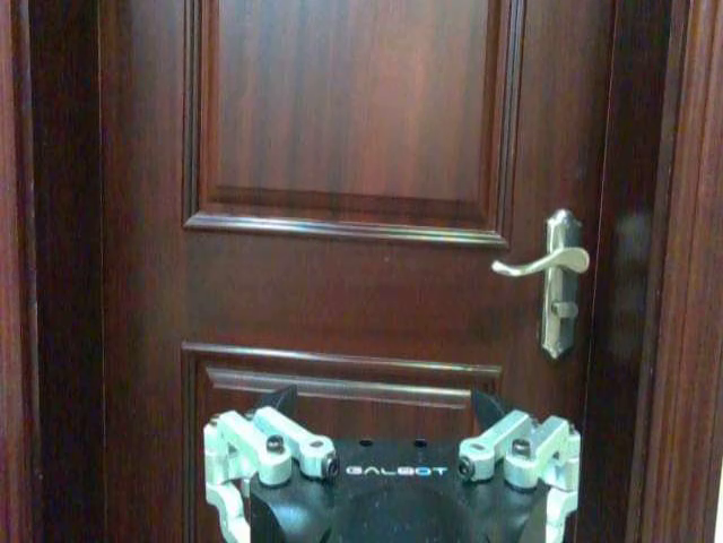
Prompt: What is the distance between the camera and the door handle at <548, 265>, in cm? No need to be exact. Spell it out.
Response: Forty-three centimetres.

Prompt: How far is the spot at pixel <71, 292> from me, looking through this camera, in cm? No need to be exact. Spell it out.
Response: Forty-four centimetres.

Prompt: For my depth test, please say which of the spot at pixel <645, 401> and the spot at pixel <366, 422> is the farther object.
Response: The spot at pixel <366, 422>.

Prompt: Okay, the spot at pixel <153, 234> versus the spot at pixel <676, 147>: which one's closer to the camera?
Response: The spot at pixel <676, 147>.

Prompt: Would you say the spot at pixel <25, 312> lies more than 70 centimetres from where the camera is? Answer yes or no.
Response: No.

